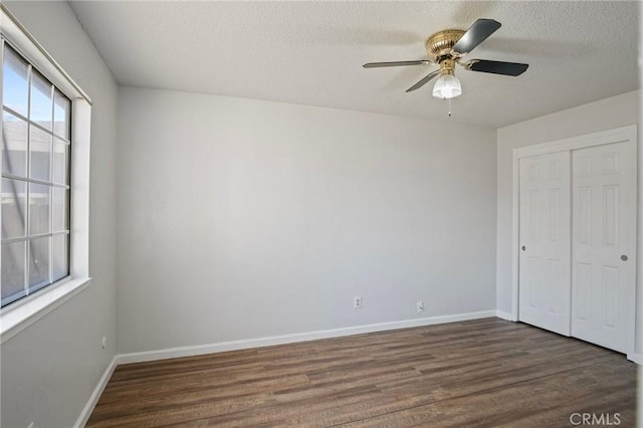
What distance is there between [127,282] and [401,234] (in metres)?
2.90

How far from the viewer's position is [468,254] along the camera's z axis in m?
4.12

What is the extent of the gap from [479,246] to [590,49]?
2.54m

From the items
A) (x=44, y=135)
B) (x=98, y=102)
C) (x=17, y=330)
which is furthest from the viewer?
(x=98, y=102)

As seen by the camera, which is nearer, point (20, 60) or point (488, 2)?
point (20, 60)

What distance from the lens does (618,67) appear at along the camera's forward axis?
8.18ft

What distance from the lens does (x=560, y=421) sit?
6.80ft

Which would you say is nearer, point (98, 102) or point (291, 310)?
point (98, 102)

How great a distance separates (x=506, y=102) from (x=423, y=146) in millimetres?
970

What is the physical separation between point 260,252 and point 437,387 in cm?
197

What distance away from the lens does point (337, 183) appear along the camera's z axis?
353 cm

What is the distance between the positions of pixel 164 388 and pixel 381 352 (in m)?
1.93

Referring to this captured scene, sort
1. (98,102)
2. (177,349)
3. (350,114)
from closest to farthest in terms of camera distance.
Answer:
(98,102) → (177,349) → (350,114)

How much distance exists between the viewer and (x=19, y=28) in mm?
1272

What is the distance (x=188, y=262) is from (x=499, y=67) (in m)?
2.95

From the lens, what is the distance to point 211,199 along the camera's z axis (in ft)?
10.1

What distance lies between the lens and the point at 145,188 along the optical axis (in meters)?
2.90

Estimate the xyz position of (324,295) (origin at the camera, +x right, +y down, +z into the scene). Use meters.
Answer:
(0.03, 0.90, 3.47)

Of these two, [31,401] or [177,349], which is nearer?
[31,401]

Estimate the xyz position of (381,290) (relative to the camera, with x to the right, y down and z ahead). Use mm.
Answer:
(702, 903, 3699)

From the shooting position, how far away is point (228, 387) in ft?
8.09

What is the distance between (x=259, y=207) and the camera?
10.7 ft

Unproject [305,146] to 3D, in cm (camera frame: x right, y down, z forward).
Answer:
(-17, -74, 342)
